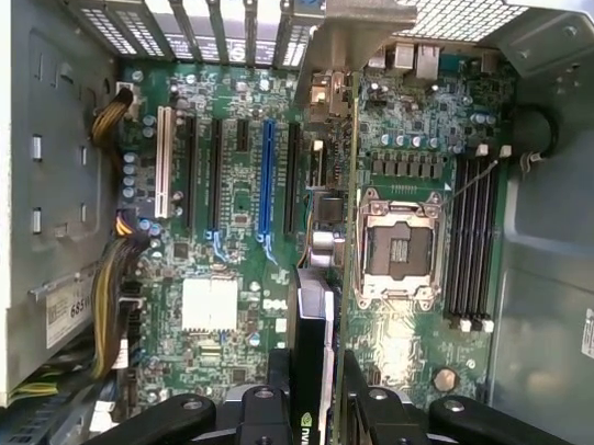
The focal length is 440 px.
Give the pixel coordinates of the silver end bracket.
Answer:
[340,26]

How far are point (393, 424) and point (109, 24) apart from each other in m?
0.272

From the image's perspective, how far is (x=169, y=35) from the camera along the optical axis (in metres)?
0.285

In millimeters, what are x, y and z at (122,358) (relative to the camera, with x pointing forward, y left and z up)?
(302, 124, -97)

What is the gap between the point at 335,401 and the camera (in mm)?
136

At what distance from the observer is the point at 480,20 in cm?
28.5

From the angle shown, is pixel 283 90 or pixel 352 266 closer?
pixel 283 90

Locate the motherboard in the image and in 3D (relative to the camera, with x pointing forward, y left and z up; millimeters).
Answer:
(214, 236), at (352, 67, -11)

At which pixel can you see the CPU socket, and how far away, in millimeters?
[396, 247], 368 millimeters

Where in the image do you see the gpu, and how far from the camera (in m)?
[314, 314], 0.135 m

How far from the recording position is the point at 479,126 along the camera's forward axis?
368 millimetres

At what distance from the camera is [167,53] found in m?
0.320

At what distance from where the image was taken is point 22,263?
0.696ft

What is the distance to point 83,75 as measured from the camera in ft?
0.907

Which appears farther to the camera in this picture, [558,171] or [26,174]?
[558,171]

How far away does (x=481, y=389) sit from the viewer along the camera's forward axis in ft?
1.275

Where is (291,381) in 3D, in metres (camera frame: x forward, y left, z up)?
(0.140, 0.002, -0.052)

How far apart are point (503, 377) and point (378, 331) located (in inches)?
4.40

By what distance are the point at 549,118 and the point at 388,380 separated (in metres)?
0.246

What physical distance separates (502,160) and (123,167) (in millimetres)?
311

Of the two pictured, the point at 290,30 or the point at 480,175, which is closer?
the point at 290,30
